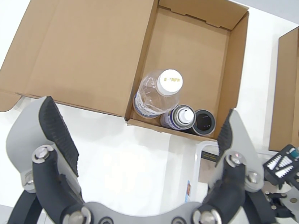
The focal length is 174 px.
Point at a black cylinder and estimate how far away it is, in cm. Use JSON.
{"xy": [204, 124], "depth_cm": 33.4}
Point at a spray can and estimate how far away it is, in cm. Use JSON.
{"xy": [180, 117], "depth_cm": 29.8}
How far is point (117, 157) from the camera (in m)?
0.368
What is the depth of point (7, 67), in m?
0.339
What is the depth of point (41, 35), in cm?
35.5
